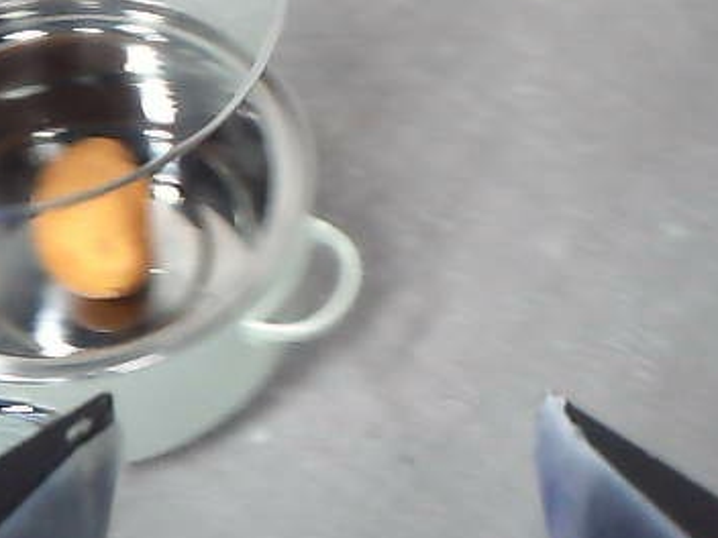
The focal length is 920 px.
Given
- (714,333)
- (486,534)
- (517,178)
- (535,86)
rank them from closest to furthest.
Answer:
(486,534) → (714,333) → (517,178) → (535,86)

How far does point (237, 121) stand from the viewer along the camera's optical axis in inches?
20.06

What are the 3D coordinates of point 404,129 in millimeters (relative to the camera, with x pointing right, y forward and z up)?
(33, 664, 102)

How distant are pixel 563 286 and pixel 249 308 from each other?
257 mm

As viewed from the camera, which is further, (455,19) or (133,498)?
(455,19)

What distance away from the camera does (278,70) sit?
2.229 feet

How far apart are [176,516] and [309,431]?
8.9 cm

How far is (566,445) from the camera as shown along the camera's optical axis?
11.9 cm

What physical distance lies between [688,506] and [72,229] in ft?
1.38

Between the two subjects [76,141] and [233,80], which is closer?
[233,80]

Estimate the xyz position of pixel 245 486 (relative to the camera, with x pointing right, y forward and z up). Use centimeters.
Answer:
(-6.4, 52.1, -12.3)

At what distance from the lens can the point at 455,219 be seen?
0.63 m

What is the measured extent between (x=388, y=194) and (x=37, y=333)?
251 millimetres

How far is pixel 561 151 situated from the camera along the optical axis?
2.195 ft

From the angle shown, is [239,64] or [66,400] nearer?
[66,400]

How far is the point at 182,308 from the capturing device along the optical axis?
0.52 m

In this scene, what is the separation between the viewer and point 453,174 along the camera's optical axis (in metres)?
0.65

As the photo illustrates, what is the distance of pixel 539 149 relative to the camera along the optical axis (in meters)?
0.67

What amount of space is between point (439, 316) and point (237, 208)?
15.0cm

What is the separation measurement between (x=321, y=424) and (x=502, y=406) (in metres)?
0.11

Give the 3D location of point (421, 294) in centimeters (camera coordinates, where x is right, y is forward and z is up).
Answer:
(4.0, 59.7, -1.6)

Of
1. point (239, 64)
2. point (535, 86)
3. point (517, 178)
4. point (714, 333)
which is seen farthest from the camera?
point (535, 86)

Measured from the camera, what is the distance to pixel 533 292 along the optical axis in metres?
0.61
